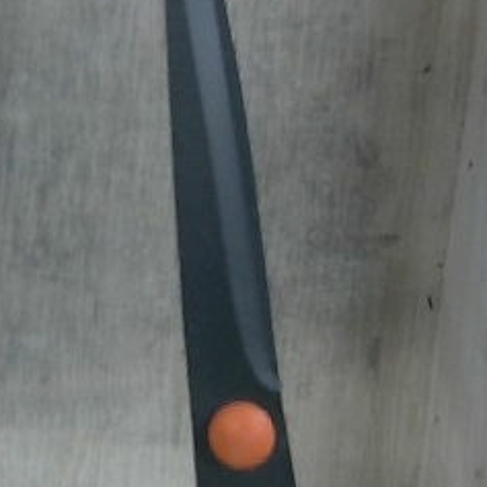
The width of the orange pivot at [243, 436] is 10 mm.
